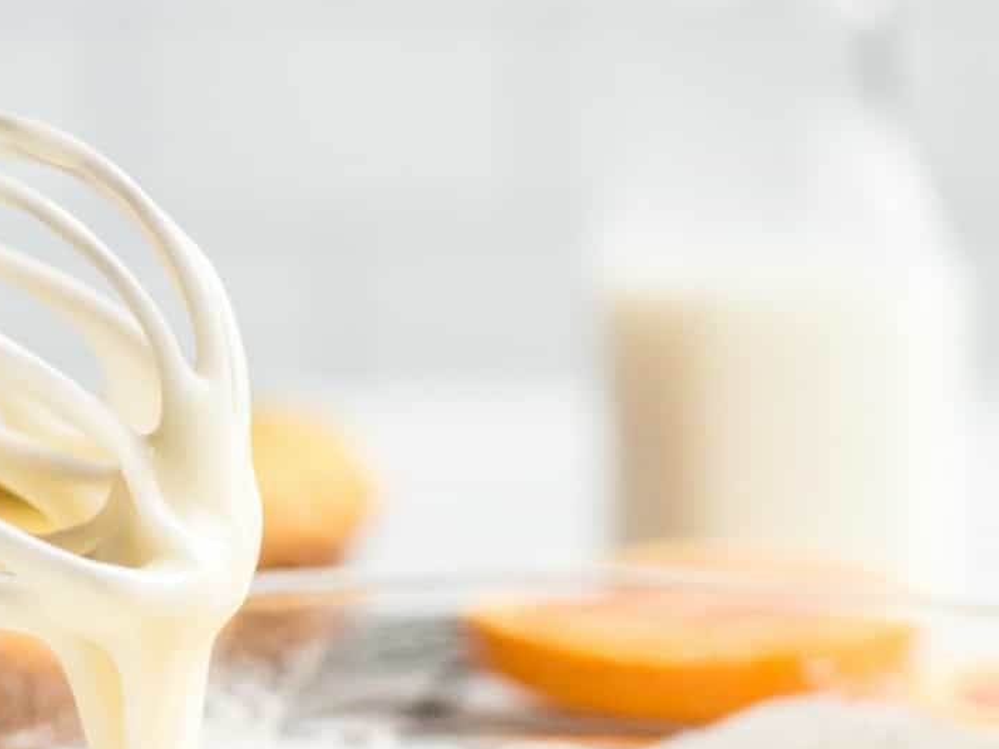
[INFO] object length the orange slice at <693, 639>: 6.5 cm.
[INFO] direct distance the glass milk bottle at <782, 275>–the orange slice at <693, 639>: 36.1 cm.
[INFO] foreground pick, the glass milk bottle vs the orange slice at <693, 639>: The orange slice.
